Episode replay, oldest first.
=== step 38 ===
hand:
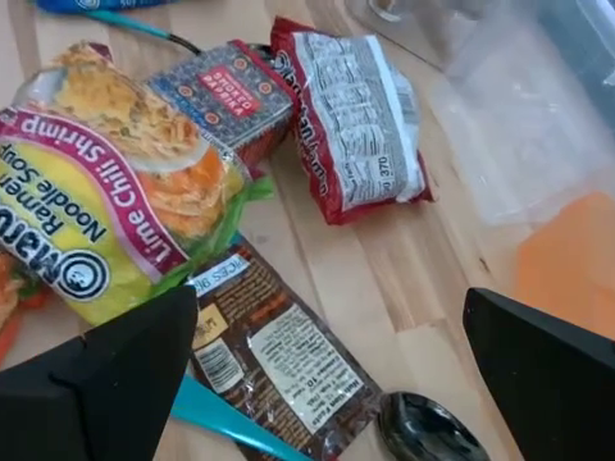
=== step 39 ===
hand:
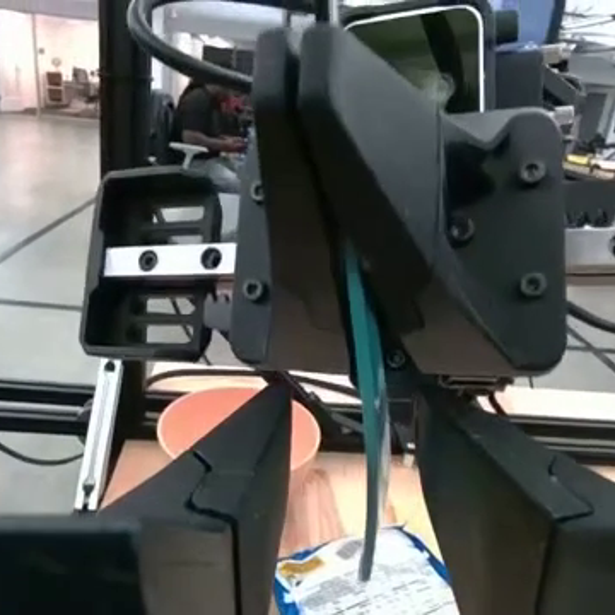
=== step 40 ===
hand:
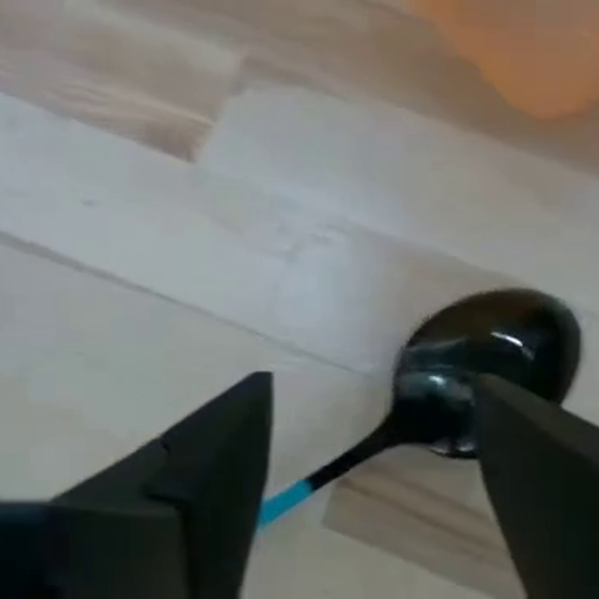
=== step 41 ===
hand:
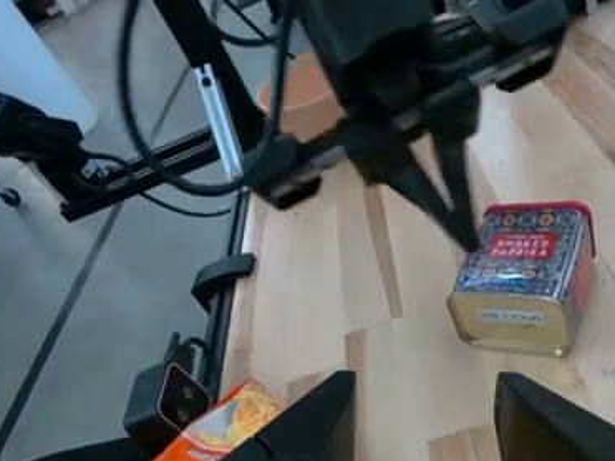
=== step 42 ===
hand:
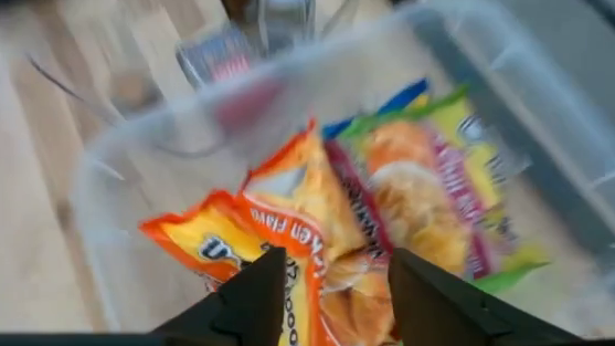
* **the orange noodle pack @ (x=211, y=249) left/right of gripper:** left
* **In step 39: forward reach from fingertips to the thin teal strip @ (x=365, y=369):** 6 mm
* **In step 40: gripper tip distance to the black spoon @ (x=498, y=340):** 59 mm
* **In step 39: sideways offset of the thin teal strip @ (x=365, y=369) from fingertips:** 2 mm right
